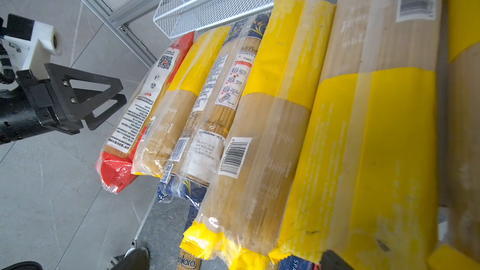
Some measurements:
Relative to the red-ended pack at (114, 163), is the camera's pointing error a rightward one? Return JSON.
Answer: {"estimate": "yes"}
Sliding the Barilla pack at (295, 269) straight sideways in the image until it meets the red-ended pack at (114, 163), which direction would it travel: right or left? Return JSON.
Answer: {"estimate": "left"}
Is `depth(the Barilla pack at (295, 269)) - depth(the red-ended pack at (114, 163))` negative or positive? Return JSON.
Answer: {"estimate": "positive"}
